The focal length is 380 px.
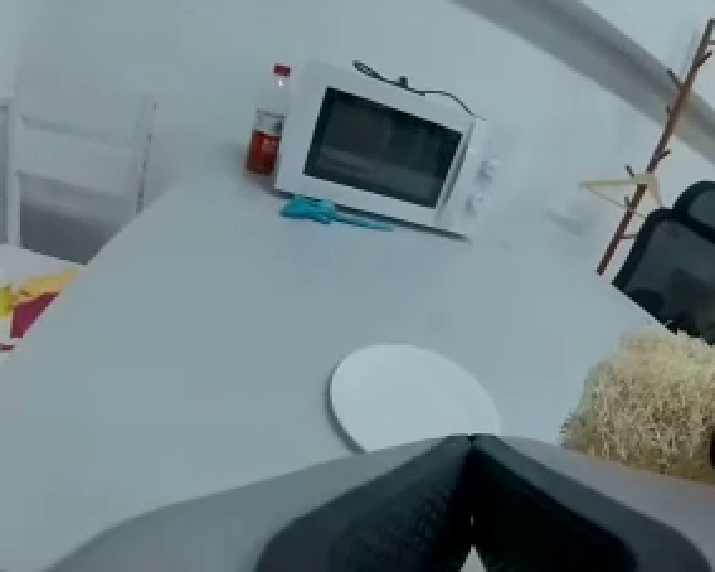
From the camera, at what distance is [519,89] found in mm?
1089

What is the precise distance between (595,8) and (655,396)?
131.8 centimetres

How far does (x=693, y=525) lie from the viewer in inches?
1.67

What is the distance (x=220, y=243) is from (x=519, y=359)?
0.410 m

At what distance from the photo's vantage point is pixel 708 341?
0.735m

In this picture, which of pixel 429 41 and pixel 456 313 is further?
pixel 429 41

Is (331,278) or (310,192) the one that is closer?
(331,278)

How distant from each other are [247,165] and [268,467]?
691 millimetres

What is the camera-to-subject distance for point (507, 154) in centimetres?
69.5

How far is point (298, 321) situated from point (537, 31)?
123.1 cm

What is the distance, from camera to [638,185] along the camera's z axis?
3.576ft

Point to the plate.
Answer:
[411,396]

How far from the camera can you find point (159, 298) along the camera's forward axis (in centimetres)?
37.6

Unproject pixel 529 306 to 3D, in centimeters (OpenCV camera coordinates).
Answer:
(28.2, 3.7, 58.4)

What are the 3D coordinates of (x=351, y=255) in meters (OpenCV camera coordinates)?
(-0.010, -0.045, 0.581)

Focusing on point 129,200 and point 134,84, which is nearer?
point 129,200

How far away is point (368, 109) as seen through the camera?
64.0cm

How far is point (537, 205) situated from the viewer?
130.3 centimetres
